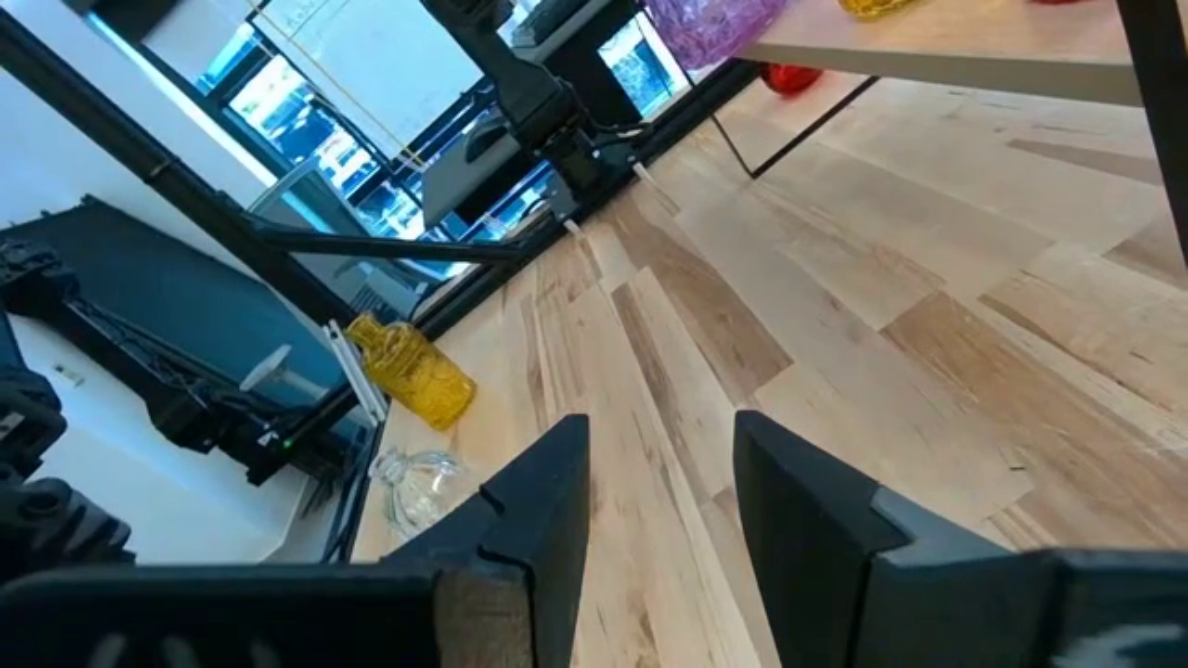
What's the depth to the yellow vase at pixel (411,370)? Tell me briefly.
22.4 in from the camera.
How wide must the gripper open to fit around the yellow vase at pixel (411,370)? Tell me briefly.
Roughly 2.4 in.
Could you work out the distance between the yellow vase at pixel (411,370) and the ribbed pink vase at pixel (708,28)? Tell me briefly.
Somewhere around 15.4 in.
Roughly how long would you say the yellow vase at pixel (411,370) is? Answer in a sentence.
I make the yellow vase at pixel (411,370) about 5.2 in.
